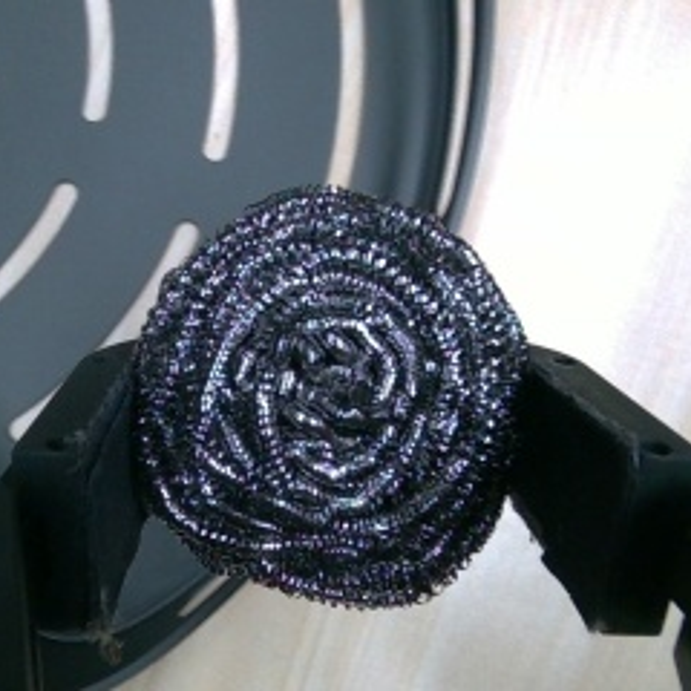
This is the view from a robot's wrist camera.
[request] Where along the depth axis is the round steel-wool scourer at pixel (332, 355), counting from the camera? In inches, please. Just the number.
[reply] 3.3
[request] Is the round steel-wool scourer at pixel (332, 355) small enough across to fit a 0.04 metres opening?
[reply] no
